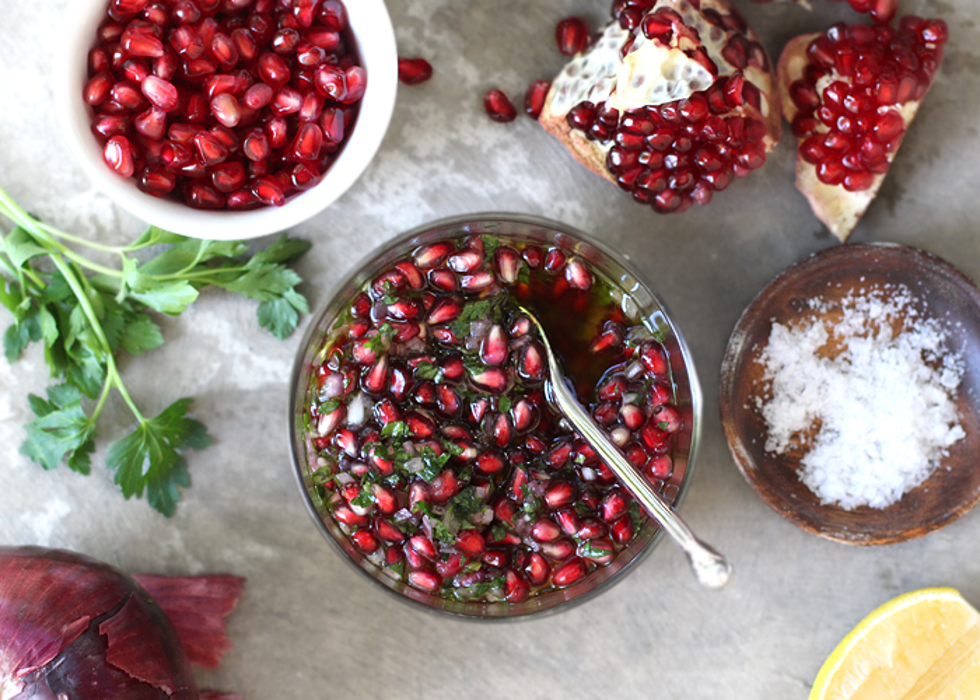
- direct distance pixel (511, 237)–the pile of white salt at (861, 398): 112 mm
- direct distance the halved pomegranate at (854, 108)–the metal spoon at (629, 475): 122 mm
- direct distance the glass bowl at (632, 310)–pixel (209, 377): 129 mm
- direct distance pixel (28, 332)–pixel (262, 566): 97 mm
